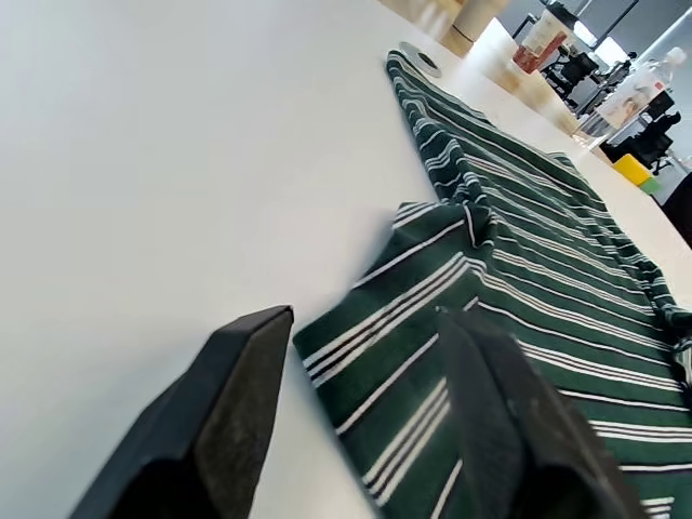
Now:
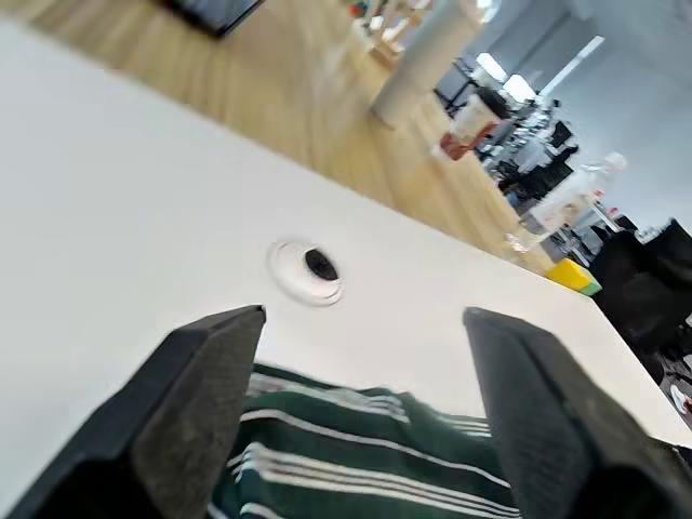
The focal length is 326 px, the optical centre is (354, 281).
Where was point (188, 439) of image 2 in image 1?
on the gripper
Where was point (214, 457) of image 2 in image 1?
on the gripper
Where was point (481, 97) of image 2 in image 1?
[551, 11]
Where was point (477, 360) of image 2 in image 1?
on the gripper
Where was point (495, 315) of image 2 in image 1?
on the gripper
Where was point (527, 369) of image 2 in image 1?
on the gripper
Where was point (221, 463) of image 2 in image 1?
on the gripper
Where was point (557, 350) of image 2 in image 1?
on the gripper
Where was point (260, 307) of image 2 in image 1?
on the gripper
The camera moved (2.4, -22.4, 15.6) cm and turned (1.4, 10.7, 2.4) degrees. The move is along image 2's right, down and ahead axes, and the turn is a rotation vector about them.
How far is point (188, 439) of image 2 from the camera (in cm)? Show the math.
Match in image 1: it moves with the camera, so can't triangulate
Estimated depth ≈ 6.1 cm
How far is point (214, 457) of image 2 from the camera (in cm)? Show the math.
Match in image 1: it moves with the camera, so can't triangulate
Estimated depth ≈ 7.0 cm
